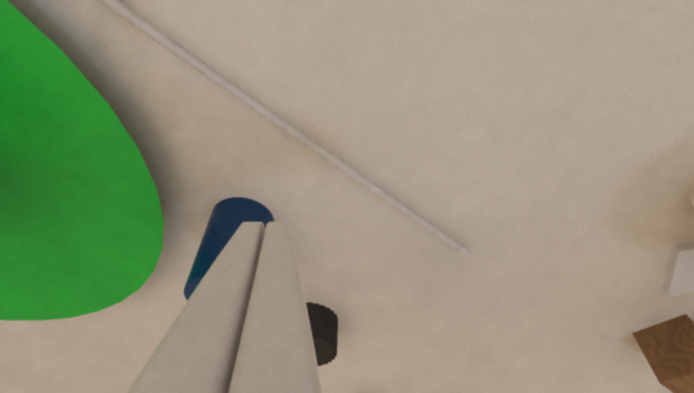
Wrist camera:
(1) What is the Euclidean distance between the point at (362, 266) and the block at (670, 352)? Measure in centimeters. Just the number.
Solution: 21.8
(2) Of the block at (670, 352) and the point at (592, 142), which lies nearer to the camera?
Solution: point at (592, 142)
(3) Which lies at a shorter distance from the camera: the point at (54, 350) or the point at (473, 129)?
Solution: point at (473, 129)
(4) Tell me which of the point at (4, 115) and the point at (362, 266) sits nearer to the lens.
Solution: point at (4, 115)
(5) camera distance: the point at (325, 229) less than the point at (194, 33)? (yes/no)
Solution: No
(6) Please determine how far apart the point at (194, 33) and the point at (325, 229) are. Measure in centimeters. Just the number.
Solution: 11.4
(7) How far would I have to move to get from the point at (473, 129) to the point at (54, 350) in a straight line? Measure in centimeters. Just the number.
Solution: 35.3
